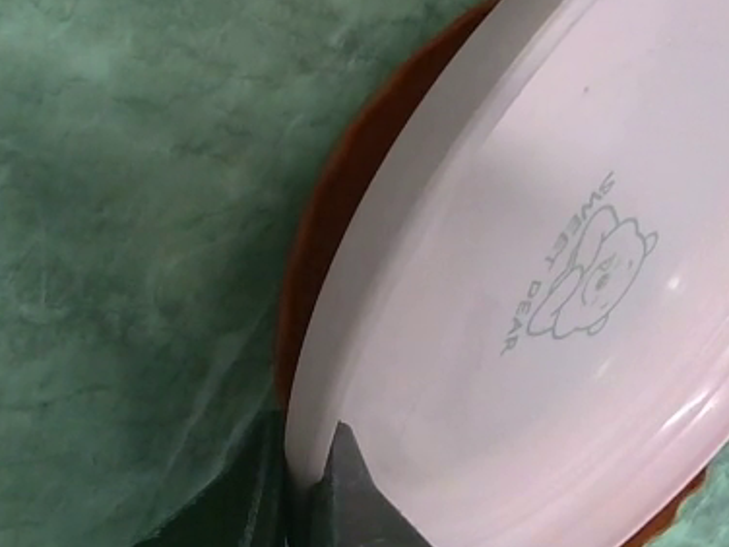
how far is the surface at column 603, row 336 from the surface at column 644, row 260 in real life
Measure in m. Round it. 0.02 m
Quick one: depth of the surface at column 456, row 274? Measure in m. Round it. 0.15 m
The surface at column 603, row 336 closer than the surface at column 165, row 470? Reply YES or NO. NO
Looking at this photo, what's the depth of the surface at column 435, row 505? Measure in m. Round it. 0.18 m
